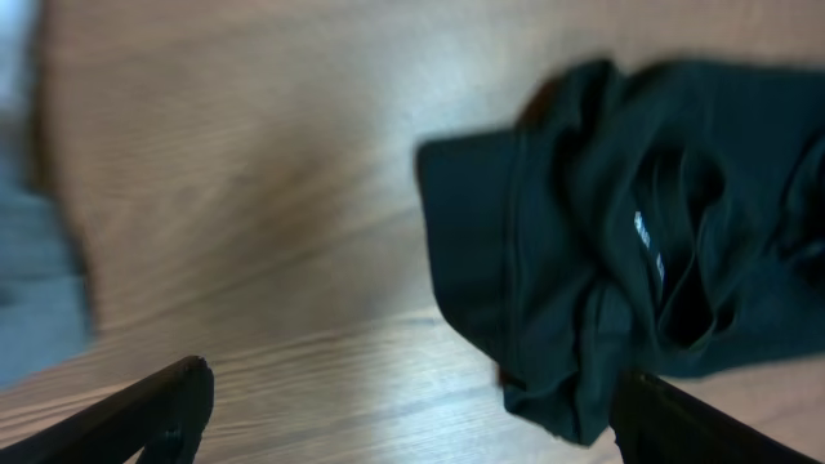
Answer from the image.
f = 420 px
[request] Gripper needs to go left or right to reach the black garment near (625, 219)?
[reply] right
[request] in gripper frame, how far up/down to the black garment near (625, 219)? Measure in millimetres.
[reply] 33 mm down
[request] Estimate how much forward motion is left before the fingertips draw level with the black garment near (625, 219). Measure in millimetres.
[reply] around 163 mm
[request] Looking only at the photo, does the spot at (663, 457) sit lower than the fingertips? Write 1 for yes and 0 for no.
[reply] 1
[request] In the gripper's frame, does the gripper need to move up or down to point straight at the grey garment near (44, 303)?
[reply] down
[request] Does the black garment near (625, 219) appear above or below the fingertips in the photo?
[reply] above
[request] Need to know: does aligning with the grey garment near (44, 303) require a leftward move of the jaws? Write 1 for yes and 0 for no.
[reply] 1
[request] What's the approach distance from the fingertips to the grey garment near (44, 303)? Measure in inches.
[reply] around 5.1 in
